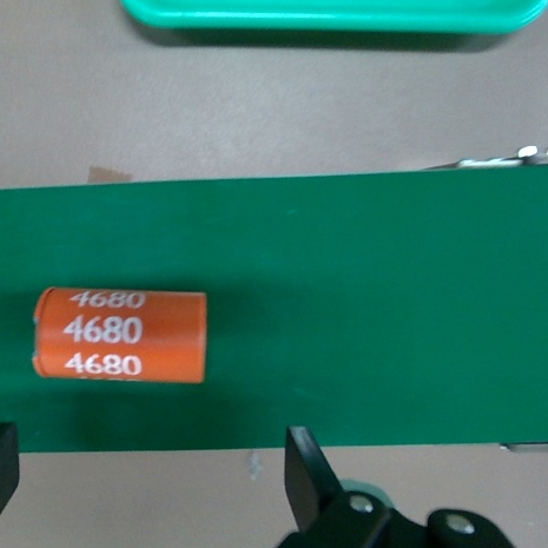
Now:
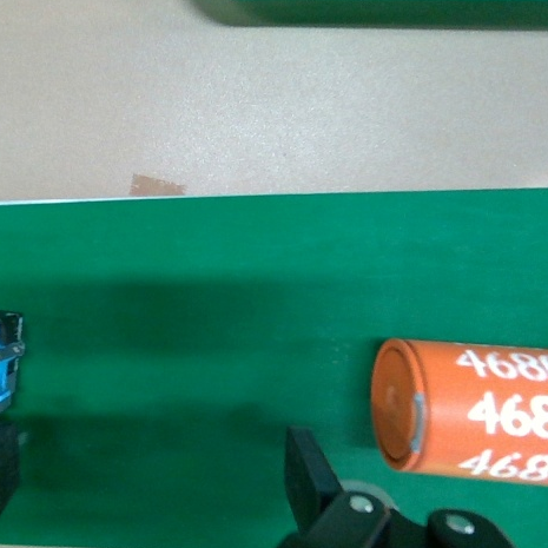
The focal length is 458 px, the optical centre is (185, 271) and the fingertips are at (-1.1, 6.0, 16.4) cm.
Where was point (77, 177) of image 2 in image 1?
[44, 169]
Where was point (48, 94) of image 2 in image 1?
[19, 102]
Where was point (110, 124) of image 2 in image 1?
[70, 126]
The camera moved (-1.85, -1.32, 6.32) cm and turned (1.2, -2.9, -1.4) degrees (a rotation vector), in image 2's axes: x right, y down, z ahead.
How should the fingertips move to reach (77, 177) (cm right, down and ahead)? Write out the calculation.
Same point in image 1: (44, 169)
Lens distortion: small
Without the rotation = (44, 169) rotated by (-1.2, 2.9, 1.4) degrees = (72, 177)
Parallax in x = 72 - 77 = -5 px, too small to triangulate
Estimated depth ≈ 24.8 cm
Right of the camera = (x - centre x) × depth / focal length = (77 - 185) × 24.8 / 458 = -5.8 cm
Down from the camera = (y - centre y) × depth / focal length = (177 - 271) × 24.8 / 458 = -5.1 cm
Offset = (right, down, depth) - fingertips = (-5.8, -5.1, 24.8) - (-1.1, 6.0, 16.4) = (-4.7, -11.1, 8.4) cm
If I closed now, would that point be between the fingertips? no
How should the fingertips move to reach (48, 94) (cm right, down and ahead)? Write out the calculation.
Same point in image 1: (19, 102)
Lens distortion: small, but the point shifts too little to triangulate reliably
Estimated depth ≈ 24.4 cm
Right of the camera = (x - centre x) × depth / focal length = (48 - 185) × 24.4 / 458 = -7.3 cm
Down from the camera = (y - centre y) × depth / focal length = (94 - 271) × 24.4 / 458 = -9.4 cm
Offset = (right, down, depth) - fingertips = (-7.3, -9.4, 24.4) - (-1.1, 6.0, 16.4) = (-6.2, -15.4, 8.0) cm
If I closed now, would that point be between the fingertips? no
